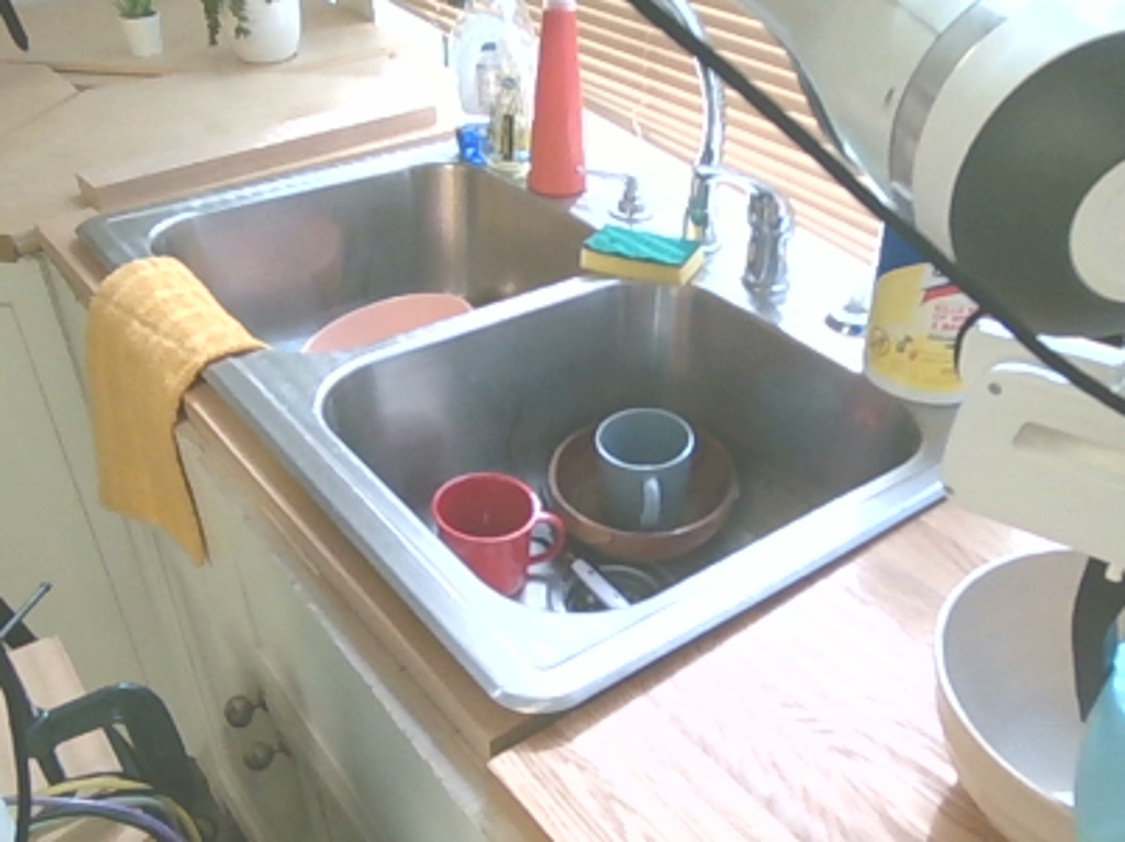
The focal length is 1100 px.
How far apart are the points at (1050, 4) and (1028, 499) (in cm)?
21.2
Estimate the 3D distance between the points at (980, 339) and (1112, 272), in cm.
15.0
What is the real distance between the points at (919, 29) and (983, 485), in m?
0.196
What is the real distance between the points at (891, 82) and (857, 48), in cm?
3.4
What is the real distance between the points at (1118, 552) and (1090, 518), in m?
0.017
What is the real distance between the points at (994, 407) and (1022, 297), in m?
0.140
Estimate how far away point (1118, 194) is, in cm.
27.1
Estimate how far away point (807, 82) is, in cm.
39.2
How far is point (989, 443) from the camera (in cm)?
43.7
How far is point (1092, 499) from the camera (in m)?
0.420
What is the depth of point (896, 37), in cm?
33.1
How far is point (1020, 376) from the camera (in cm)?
41.4
